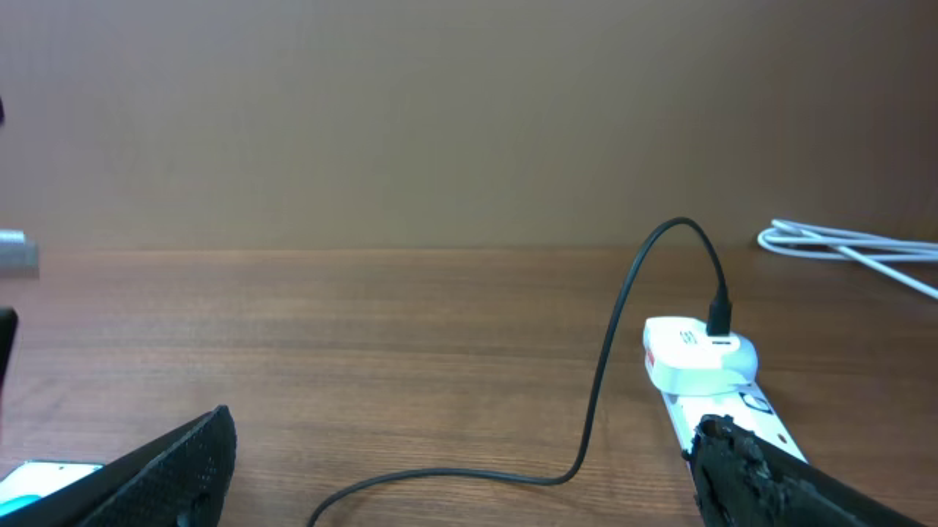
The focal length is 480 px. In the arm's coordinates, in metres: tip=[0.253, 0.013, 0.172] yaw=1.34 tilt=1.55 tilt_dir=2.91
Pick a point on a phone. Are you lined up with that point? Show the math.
Phone: pixel (37, 477)
Going straight down, the gripper lands: below the picture
Offset right in the picture ≈ -0.292 m
Offset up in the picture ≈ 0.150 m
Picture right, in the arm's axes = (cos(yaw), sin(yaw)) = (cos(1.34), sin(1.34)) = (0.229, 0.973)
Picture up, in the arm's axes = (-sin(yaw), cos(yaw)) = (-0.973, 0.229)
Move = offset right × picture right + offset up × picture up = -0.292 × (0.229, 0.973) + 0.150 × (-0.973, 0.229) = (-0.213, -0.250) m
Goal = tip + move = (0.253, 0.013) + (-0.213, -0.250) = (0.040, -0.237) m
Length of the move = √((-0.213)² + (-0.250)²) = 0.328 m
Lined up (within 0.02 m)? 0.328 ≥ 0.02, so no
